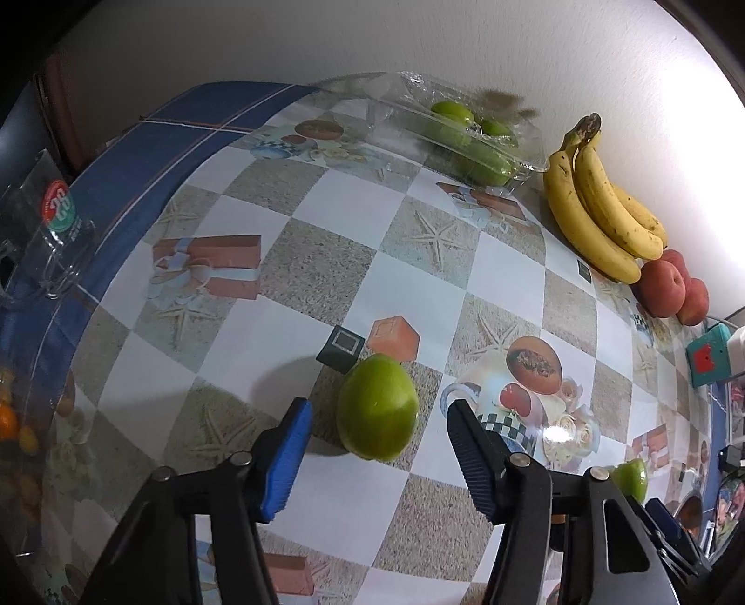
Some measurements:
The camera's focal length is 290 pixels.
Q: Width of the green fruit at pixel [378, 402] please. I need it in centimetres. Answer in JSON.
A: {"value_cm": 3.7}
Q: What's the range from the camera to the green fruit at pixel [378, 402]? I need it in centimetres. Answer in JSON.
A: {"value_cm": 12.0}
